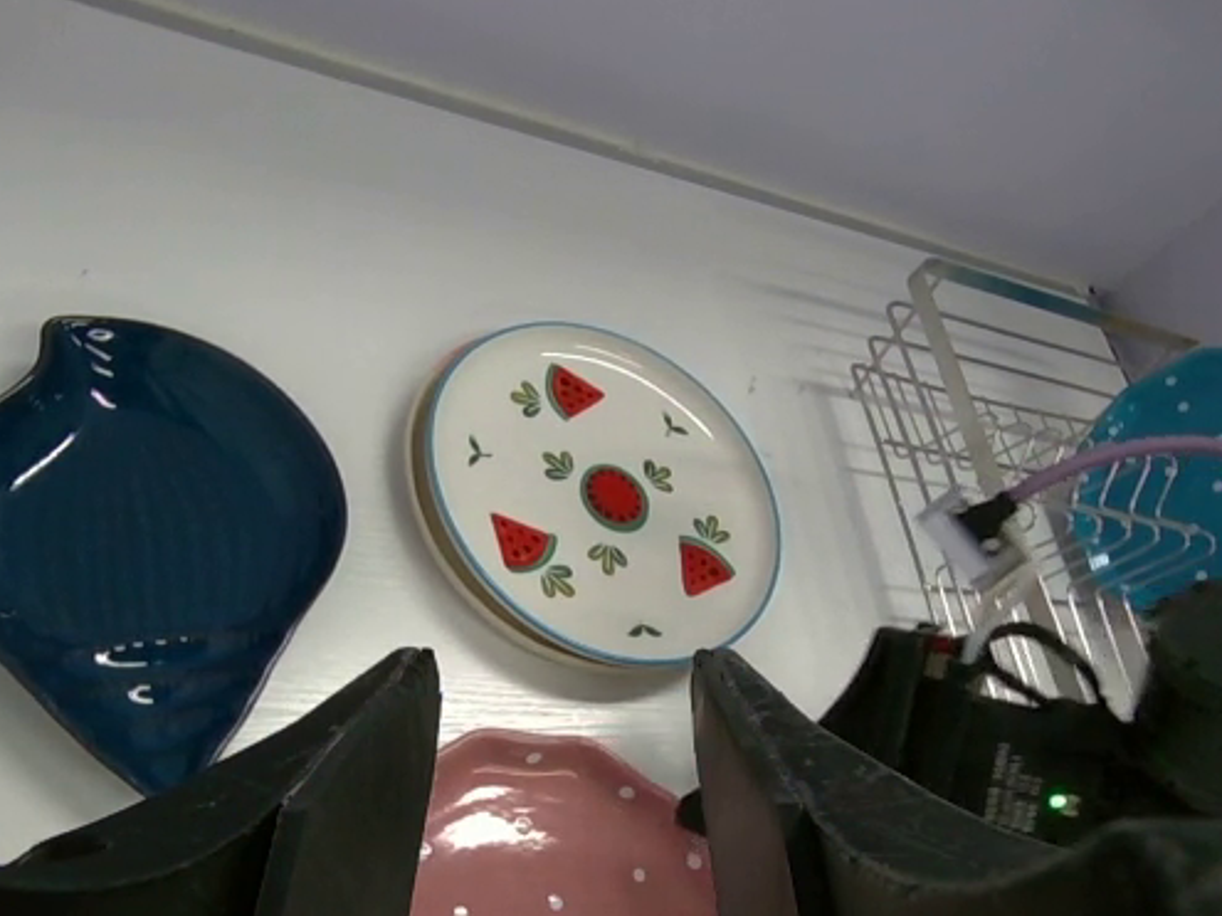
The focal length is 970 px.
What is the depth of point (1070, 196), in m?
0.857
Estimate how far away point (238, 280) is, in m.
0.484
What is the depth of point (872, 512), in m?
0.627
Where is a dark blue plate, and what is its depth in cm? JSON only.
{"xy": [127, 532], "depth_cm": 38.0}
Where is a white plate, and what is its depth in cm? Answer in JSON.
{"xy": [598, 492], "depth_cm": 50.6}
